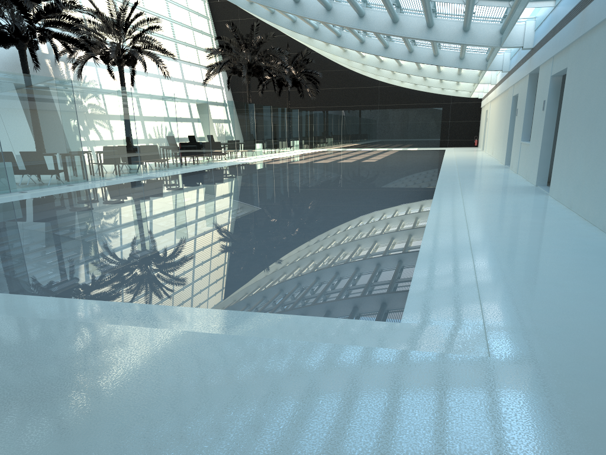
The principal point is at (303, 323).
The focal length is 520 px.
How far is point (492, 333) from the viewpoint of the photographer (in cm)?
333

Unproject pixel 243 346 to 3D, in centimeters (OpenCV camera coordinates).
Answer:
(-37, 14, 320)

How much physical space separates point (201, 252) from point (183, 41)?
111 ft

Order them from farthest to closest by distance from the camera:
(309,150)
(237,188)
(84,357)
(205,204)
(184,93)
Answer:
(309,150)
(184,93)
(237,188)
(205,204)
(84,357)

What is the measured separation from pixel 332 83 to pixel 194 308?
3860cm

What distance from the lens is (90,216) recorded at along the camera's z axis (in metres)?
8.74

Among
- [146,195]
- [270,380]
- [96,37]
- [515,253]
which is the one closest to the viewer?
[270,380]

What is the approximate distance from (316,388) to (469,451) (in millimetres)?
840

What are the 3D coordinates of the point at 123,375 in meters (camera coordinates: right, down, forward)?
(-0.99, 0.29, 2.83)

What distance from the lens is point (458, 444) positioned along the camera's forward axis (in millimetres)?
2162

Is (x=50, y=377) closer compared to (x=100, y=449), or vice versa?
(x=100, y=449)

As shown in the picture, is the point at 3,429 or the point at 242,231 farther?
the point at 242,231

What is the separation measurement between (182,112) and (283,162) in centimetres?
557

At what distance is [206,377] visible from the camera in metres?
2.80

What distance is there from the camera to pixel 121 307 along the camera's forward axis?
4.07 metres

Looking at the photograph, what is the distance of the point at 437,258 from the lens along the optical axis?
215 inches

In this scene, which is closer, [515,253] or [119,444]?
[119,444]

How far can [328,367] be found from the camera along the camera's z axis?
114 inches

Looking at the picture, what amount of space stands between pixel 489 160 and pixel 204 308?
20657mm

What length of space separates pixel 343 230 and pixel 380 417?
507cm

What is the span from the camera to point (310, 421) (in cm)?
235

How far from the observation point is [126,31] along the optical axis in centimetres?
2211

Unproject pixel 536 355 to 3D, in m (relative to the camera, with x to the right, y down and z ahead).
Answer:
(1.35, 0.19, 2.99)
